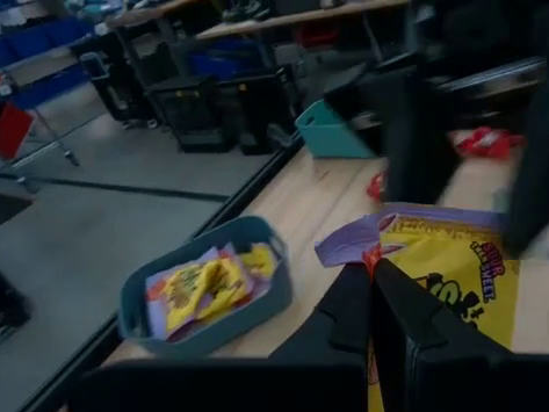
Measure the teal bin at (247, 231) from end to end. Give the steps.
Real size ~ 15.4 cm
Edge pixels: (123, 338), (286, 251)
Apparent size = sqrt((286 - 123)**2 + (338 - 251)**2) = 185 px
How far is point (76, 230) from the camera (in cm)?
242.8
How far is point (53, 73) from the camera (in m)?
3.877
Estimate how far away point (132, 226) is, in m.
2.289
